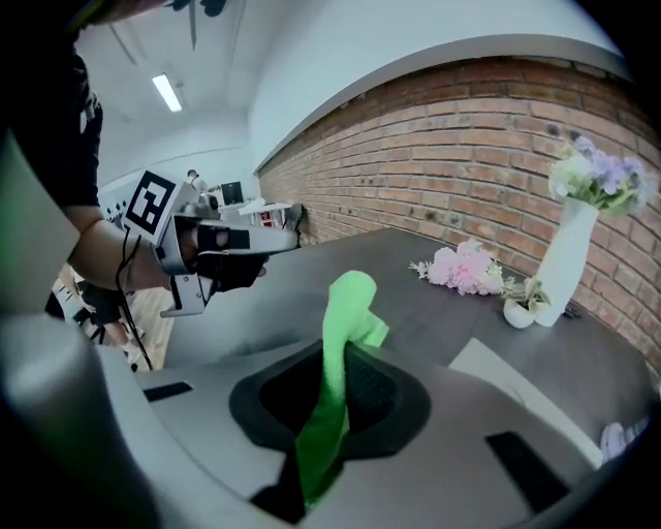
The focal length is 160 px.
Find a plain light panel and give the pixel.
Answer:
[527, 398]

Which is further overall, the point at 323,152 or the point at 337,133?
the point at 323,152

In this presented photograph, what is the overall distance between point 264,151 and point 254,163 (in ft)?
3.796

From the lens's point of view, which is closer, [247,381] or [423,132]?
[247,381]

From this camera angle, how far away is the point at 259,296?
289 mm

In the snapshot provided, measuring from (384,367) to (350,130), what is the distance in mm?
1040

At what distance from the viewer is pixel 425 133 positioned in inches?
16.99

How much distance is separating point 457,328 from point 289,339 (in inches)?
9.99

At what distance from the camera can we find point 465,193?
0.403 m

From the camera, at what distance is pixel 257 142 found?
204.3 centimetres

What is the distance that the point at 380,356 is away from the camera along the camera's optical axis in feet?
0.252

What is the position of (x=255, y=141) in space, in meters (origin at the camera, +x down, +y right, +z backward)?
(-2.208, -1.387, -2.161)

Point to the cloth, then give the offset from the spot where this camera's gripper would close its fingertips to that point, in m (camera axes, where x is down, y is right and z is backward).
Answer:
[346, 305], offset (-0.024, 0.016, -0.005)

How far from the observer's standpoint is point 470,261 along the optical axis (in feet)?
0.809

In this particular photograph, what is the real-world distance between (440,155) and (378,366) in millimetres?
671

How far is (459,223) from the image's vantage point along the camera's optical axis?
453 millimetres

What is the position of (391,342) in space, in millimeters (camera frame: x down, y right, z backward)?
(104, 78, -190)

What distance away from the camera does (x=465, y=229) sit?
0.439 metres

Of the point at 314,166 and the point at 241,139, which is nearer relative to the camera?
the point at 314,166
